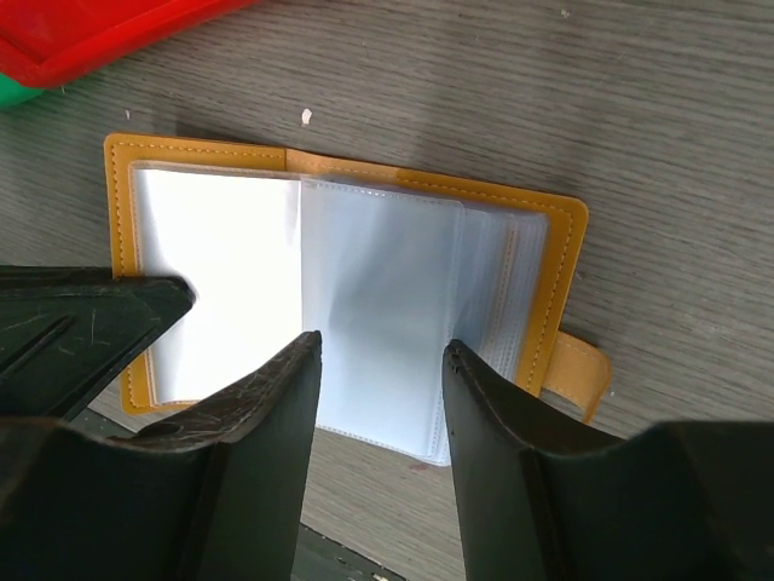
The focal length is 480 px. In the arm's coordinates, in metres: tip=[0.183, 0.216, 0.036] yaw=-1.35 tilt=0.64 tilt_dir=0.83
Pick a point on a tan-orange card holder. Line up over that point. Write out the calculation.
Tan-orange card holder: at (560, 363)
Going straight down, the gripper lands at: (394, 332)
Offset right in the image ≈ 0.053 m
Offset up in the image ≈ -0.005 m
Image right, in the arm's axes = (cos(yaw), sin(yaw)) = (cos(-1.35), sin(-1.35)) = (0.219, -0.976)
Image up, in the arm's axes = (-sin(yaw), cos(yaw)) = (0.976, 0.219)
Move = offset right × image right + offset up × image up = 0.053 × (0.219, -0.976) + (-0.005) × (0.976, 0.219) = (0.007, -0.053) m
New position = tip + move = (0.183, 0.216) + (0.007, -0.053) = (0.190, 0.163) m
Distance to move = √(0.007² + (-0.053)²) = 0.053 m
Lined up to begin with (within 0.02 m)? 0.053 ≥ 0.02, so no
